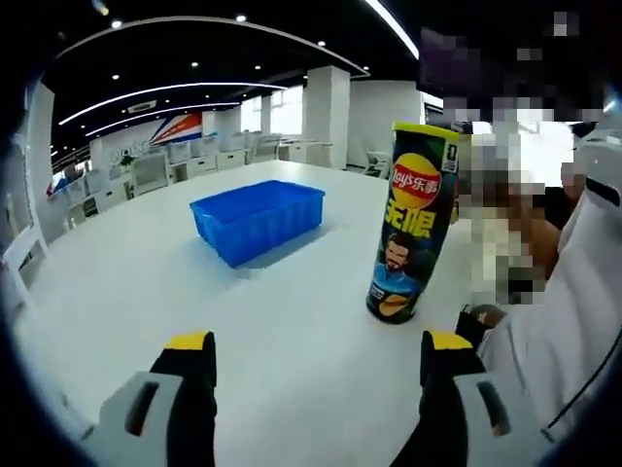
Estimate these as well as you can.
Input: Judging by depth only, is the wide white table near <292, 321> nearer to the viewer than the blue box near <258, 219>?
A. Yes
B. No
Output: A
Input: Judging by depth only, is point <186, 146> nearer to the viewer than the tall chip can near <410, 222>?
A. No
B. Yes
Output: A
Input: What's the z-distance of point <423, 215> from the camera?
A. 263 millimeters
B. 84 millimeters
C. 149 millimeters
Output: C
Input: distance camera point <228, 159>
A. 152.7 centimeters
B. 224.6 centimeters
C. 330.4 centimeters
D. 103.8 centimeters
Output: B
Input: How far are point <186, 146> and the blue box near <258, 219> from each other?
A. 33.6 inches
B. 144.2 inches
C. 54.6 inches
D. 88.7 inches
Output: D
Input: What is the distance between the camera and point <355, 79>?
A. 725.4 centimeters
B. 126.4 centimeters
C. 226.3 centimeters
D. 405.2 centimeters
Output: D
